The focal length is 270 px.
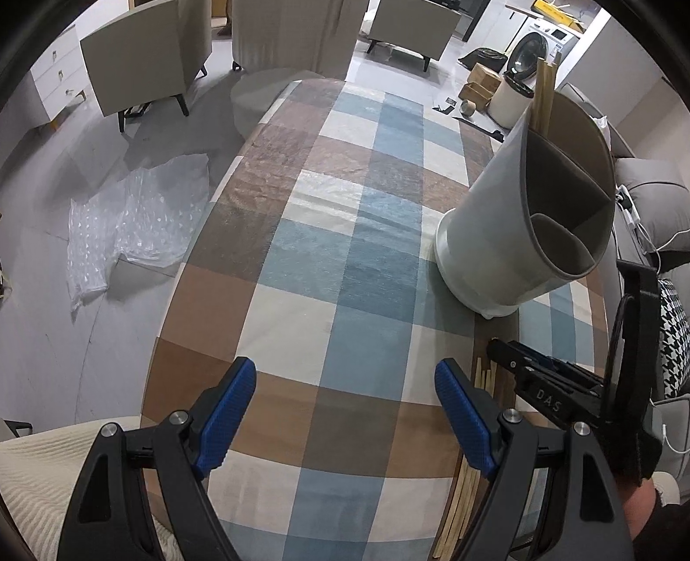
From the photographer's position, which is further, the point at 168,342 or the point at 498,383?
the point at 498,383

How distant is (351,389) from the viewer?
0.604ft

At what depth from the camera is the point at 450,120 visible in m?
0.359

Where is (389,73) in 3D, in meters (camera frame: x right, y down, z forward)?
(0.233, -1.086, 1.091)

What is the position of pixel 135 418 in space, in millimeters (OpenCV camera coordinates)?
(-450, 287, 387)

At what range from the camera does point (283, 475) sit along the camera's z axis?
150 millimetres

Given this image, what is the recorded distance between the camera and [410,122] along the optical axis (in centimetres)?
32.6

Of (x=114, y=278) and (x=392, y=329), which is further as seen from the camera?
(x=114, y=278)

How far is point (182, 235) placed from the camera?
54.1 cm

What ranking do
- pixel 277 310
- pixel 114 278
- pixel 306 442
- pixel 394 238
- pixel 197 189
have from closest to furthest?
pixel 306 442, pixel 277 310, pixel 394 238, pixel 114 278, pixel 197 189

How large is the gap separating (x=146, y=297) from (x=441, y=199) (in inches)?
23.70

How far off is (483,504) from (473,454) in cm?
2.6

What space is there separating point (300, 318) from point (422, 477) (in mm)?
162

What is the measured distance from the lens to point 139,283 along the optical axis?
48.9 cm

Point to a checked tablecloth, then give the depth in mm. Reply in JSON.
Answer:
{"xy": [344, 265], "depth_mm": 220}

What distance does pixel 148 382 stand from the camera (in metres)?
0.151

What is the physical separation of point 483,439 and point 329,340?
0.472ft

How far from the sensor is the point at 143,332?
46.0 cm
